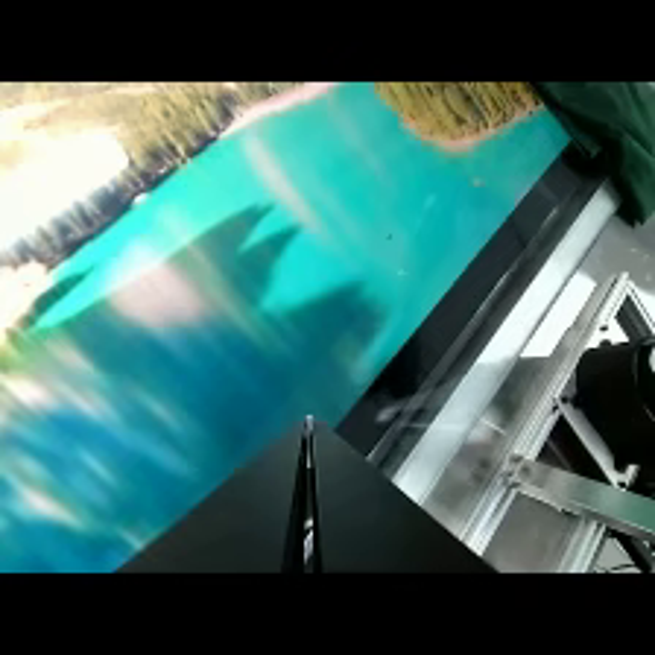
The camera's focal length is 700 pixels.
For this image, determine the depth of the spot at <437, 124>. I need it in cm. approx. 80.3 centimetres
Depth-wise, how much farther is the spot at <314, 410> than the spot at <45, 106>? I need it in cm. approx. 8.7 centimetres
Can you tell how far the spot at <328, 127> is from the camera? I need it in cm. approx. 71.2 centimetres
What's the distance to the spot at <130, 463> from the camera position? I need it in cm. approx. 53.7 centimetres
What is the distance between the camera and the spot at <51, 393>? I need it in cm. approx. 51.4 centimetres
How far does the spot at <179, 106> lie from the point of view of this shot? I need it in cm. approx. 62.1 centimetres
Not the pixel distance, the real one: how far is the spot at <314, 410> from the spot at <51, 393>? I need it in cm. approx. 23.2 centimetres
